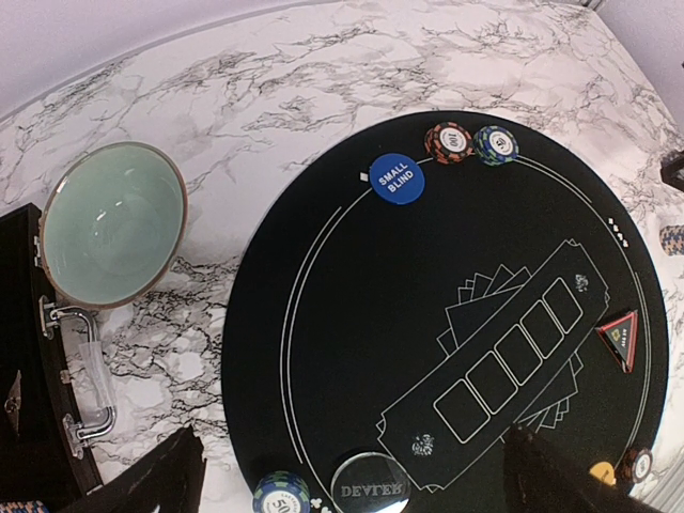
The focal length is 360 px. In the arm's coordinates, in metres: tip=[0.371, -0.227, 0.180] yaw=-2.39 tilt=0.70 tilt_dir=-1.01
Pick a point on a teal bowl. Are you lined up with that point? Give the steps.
Teal bowl: pixel (114, 216)
Spot straight below the gripper: (317, 394)
Gap right in the image ≈ -0.161 m
Gap up in the image ≈ 0.125 m
Image right, in the arm's axes = (cos(yaw), sin(yaw)) = (cos(-2.39), sin(-2.39)) = (-0.731, -0.683)
Image up, in the arm's axes = (-sin(yaw), cos(yaw)) = (0.683, -0.731)
Move = gap right × image right + gap up × image up = -0.161 × (-0.731, -0.683) + 0.125 × (0.683, -0.731) = (0.203, 0.019) m
Goal = tip + move = (0.371, -0.227) + (0.203, 0.019) = (0.574, -0.208) m
Length of the move = √(0.203² + 0.019²) = 0.204 m
Lined up (within 0.02 m)? 0.204 ≥ 0.02, so no
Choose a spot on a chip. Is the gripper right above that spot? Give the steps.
Chip: pixel (447, 141)
Spot straight below the gripper: (317, 394)
Gap right in the image ≈ 0.114 m
Gap up in the image ≈ 0.213 m
Image right, in the arm's axes = (cos(yaw), sin(yaw)) = (cos(-2.39), sin(-2.39)) = (-0.731, -0.683)
Image up, in the arm's axes = (-sin(yaw), cos(yaw)) = (0.683, -0.731)
Move = gap right × image right + gap up × image up = 0.114 × (-0.731, -0.683) + 0.213 × (0.683, -0.731) = (0.062, -0.234) m
Goal = tip + move = (0.371, -0.227) + (0.062, -0.234) = (0.433, -0.461) m
Length of the move = √(0.062² + (-0.234)²) = 0.242 m
Lined up (within 0.02 m)? 0.242 ≥ 0.02, so no
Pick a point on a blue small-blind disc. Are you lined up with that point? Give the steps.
Blue small-blind disc: pixel (398, 179)
Spot straight below the gripper: (317, 394)
Gap right in the image ≈ 0.068 m
Gap up in the image ≈ 0.175 m
Image right, in the arm's axes = (cos(yaw), sin(yaw)) = (cos(-2.39), sin(-2.39)) = (-0.731, -0.683)
Image up, in the arm's axes = (-sin(yaw), cos(yaw)) = (0.683, -0.731)
Move = gap right × image right + gap up × image up = 0.068 × (-0.731, -0.683) + 0.175 × (0.683, -0.731) = (0.070, -0.174) m
Goal = tip + move = (0.371, -0.227) + (0.070, -0.174) = (0.441, -0.401) m
Length of the move = √(0.070² + (-0.174)²) = 0.188 m
Lined up (within 0.02 m)? 0.188 ≥ 0.02, so no
